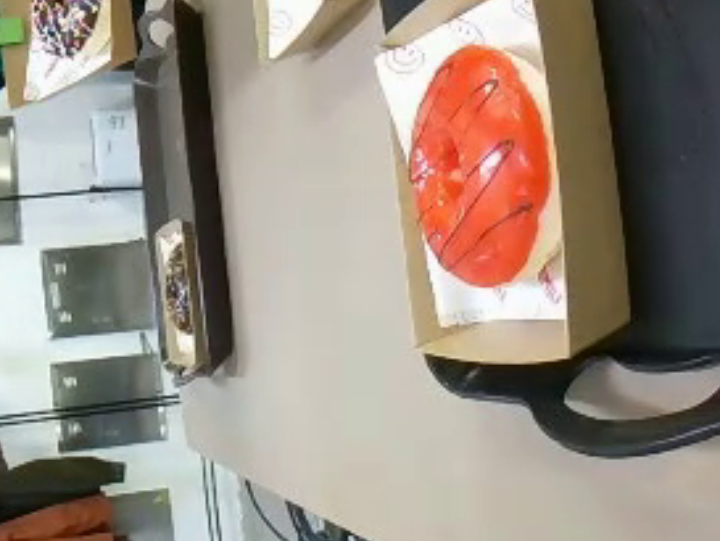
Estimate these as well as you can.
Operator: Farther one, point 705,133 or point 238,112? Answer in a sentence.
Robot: That would be point 238,112.
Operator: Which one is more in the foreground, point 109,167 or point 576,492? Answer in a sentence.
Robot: It looks like point 576,492 is nearer.
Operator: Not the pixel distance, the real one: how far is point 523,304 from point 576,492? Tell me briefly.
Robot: Around 3.5 inches, point to point.
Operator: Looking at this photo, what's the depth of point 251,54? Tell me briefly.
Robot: Close to 30.4 inches.
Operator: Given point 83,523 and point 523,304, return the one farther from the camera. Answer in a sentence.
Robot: Point 83,523 is deeper.
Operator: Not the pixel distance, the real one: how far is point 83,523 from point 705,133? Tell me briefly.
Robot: Around 153.2 inches.
